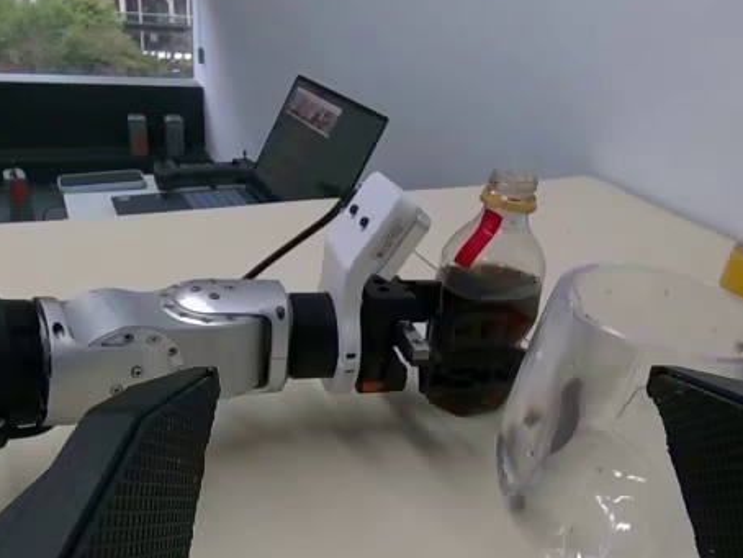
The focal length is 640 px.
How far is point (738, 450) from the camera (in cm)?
8.1
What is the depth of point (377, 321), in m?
0.356
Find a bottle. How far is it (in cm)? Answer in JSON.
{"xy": [495, 267], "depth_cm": 36.3}
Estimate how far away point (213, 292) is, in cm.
33.4
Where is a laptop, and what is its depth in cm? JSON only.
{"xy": [323, 138], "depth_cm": 93.4}
